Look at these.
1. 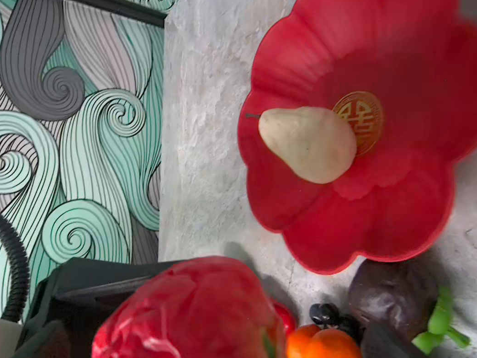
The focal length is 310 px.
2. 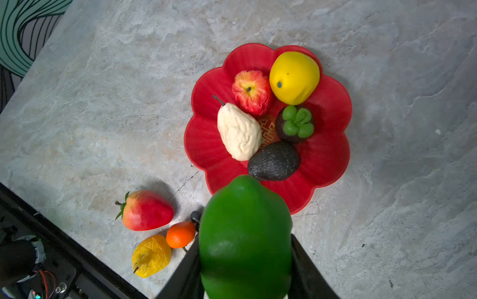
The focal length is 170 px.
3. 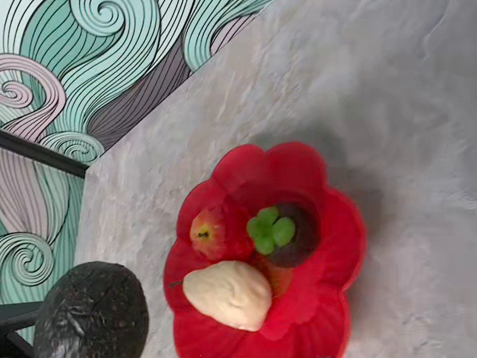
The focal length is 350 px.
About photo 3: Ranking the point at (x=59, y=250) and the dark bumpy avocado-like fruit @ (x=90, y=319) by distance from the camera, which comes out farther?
the point at (x=59, y=250)

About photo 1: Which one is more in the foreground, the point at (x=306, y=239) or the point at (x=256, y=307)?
the point at (x=256, y=307)

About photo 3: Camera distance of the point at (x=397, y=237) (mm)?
339 mm

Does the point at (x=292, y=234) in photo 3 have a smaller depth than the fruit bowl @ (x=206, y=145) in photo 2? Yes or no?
no

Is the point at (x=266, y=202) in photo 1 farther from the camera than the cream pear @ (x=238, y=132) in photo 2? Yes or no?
yes

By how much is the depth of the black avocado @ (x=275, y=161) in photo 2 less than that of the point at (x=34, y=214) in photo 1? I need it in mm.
410 mm

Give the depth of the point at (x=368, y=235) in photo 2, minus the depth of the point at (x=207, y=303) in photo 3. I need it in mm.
-98 mm

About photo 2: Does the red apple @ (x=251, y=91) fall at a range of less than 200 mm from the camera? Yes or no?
no

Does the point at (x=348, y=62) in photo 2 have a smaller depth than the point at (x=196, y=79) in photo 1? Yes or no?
yes

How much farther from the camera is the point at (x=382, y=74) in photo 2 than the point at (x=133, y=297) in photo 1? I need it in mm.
185 mm

